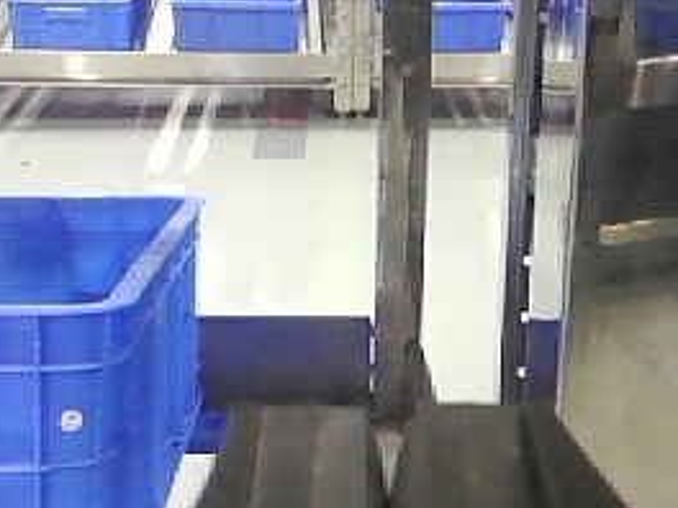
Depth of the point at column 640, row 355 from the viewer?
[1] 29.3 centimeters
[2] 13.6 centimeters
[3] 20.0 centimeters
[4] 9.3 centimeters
1
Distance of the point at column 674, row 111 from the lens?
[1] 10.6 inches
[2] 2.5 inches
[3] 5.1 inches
1
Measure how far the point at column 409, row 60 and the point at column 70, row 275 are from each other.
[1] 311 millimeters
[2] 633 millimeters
1
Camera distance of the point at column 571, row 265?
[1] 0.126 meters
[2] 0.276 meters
2
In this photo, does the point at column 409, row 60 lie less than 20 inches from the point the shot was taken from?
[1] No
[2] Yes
1
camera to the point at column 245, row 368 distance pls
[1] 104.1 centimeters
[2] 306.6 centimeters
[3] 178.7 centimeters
1
